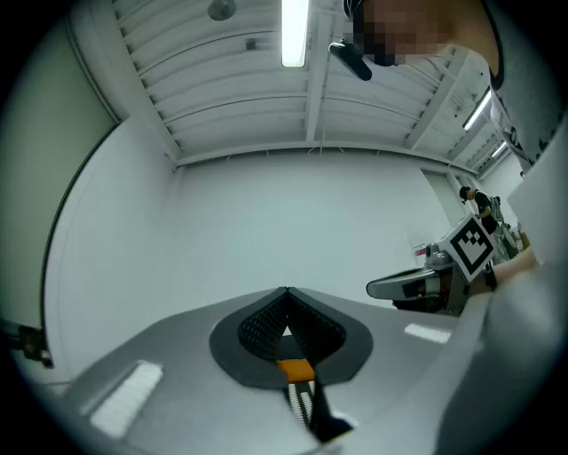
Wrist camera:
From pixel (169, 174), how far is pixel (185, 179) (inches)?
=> 8.9 in.
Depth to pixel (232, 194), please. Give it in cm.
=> 142.7 cm.
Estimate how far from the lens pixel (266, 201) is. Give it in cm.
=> 139.4 cm.
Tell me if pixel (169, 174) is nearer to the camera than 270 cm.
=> Yes.
